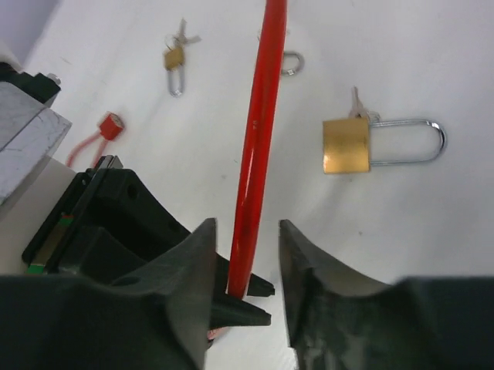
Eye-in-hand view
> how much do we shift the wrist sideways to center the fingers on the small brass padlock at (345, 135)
9.8 centimetres to the right
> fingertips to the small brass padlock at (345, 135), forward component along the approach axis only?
15.8 centimetres
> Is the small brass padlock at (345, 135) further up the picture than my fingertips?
yes
